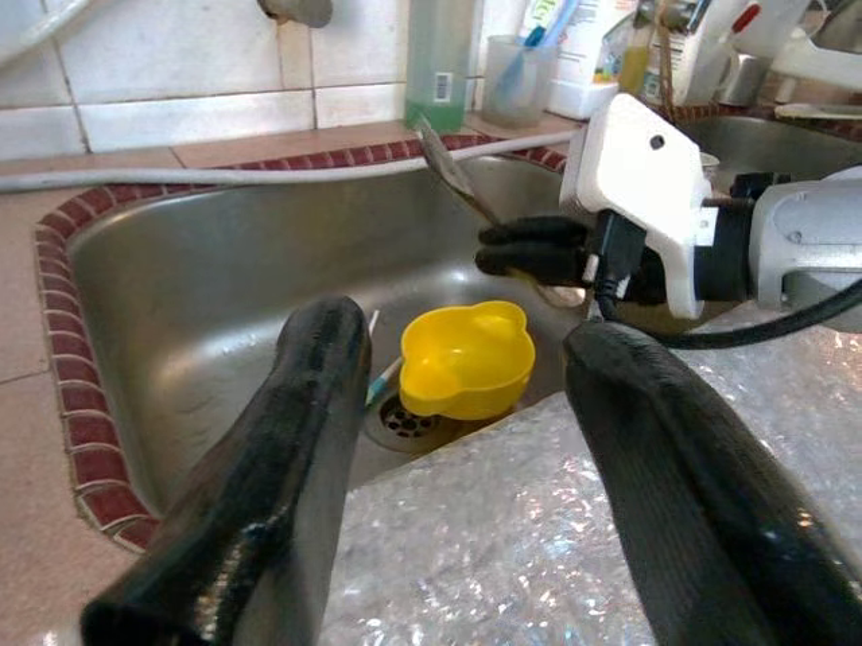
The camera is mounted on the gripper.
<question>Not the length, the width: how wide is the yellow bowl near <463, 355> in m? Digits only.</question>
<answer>0.105</answer>
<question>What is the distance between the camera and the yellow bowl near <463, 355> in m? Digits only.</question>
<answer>0.449</answer>
